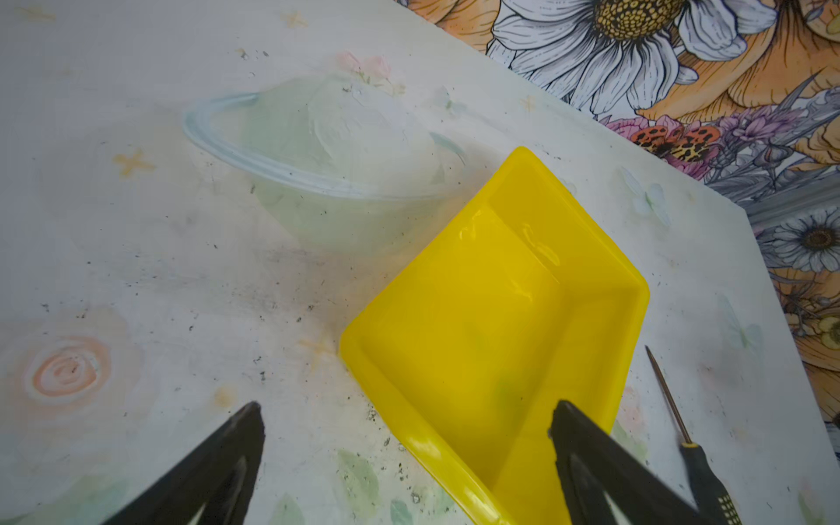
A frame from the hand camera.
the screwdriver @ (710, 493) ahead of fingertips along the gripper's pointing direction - 10 cm
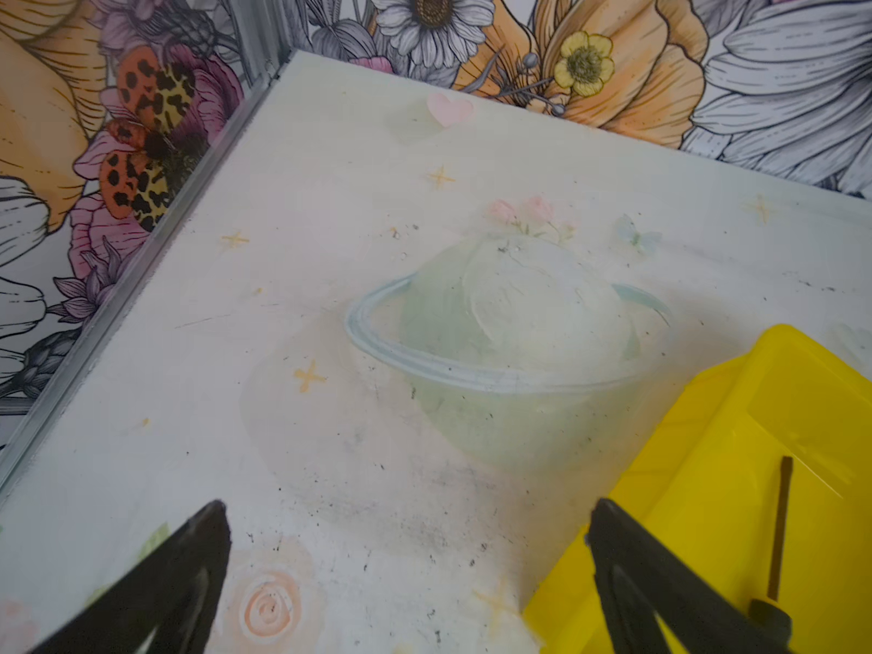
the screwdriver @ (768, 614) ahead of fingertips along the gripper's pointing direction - 6 cm
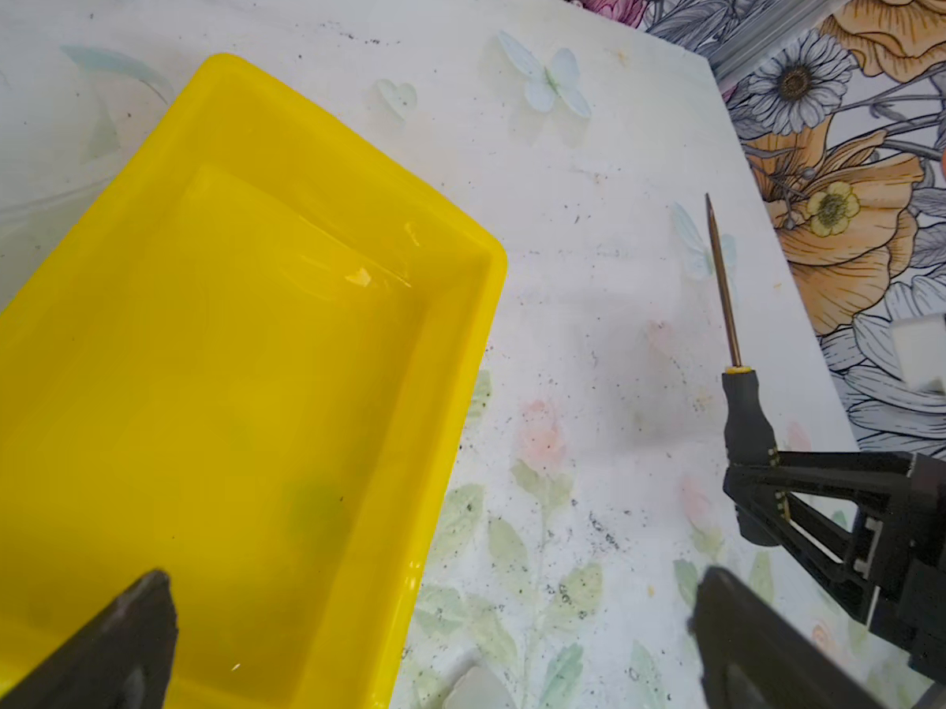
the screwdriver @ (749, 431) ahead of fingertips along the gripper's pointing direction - 18 cm
